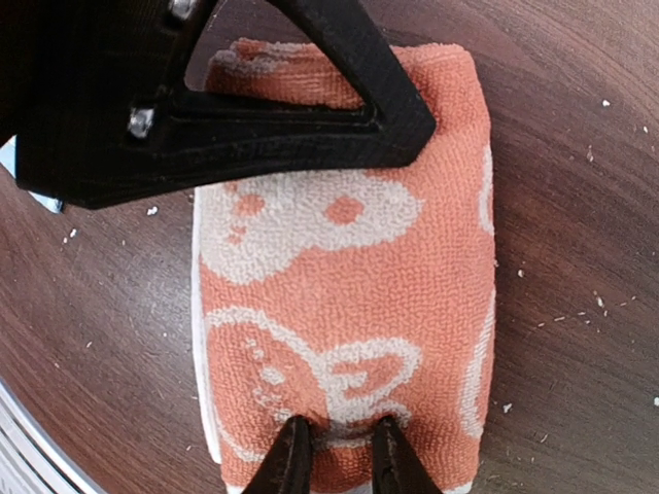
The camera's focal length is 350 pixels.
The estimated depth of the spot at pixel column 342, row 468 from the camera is 81 mm.
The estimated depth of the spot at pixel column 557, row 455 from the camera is 98 mm.
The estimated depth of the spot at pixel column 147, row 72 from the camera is 43 mm.
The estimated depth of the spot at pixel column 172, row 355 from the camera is 121 mm.
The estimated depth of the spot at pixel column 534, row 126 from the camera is 103 mm.
